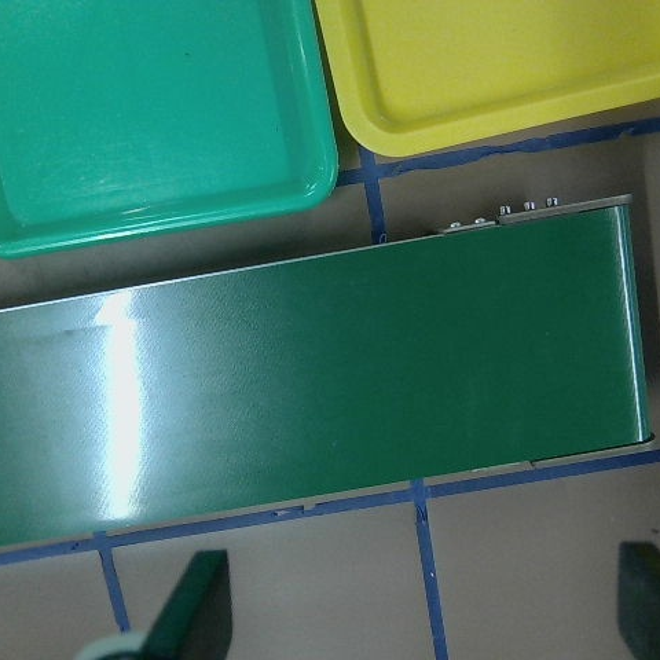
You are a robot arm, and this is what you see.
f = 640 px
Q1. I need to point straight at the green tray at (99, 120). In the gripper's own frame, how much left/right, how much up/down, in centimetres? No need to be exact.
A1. You'd move 20 centimetres left and 17 centimetres up.

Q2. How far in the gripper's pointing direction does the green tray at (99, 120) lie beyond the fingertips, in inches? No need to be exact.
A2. 11 inches forward.

